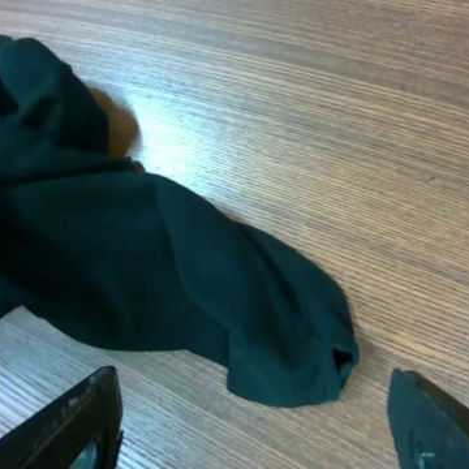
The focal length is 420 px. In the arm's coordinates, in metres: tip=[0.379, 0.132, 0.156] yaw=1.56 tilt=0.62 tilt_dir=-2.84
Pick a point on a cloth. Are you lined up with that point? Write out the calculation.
Cloth: at (73, 236)
Where the gripper would land if lowered straight down: (324, 335)
Offset right in the image ≈ -0.162 m
Offset up in the image ≈ 0.060 m
Image right, in the arm's axes = (cos(yaw), sin(yaw)) = (cos(1.56), sin(1.56)) = (0.011, 1.000)
Image up, in the arm's axes = (-sin(yaw), cos(yaw)) = (-1.000, 0.011)
Move = offset right × image right + offset up × image up = -0.162 × (0.011, 1.000) + 0.060 × (-1.000, 0.011) = (-0.062, -0.161) m
New position = tip + move = (0.379, 0.132) + (-0.062, -0.161) = (0.317, -0.029) m
Length of the move = √((-0.062)² + (-0.161)²) = 0.173 m
Lined up (within 0.02 m)? 0.173 ≥ 0.02, so no
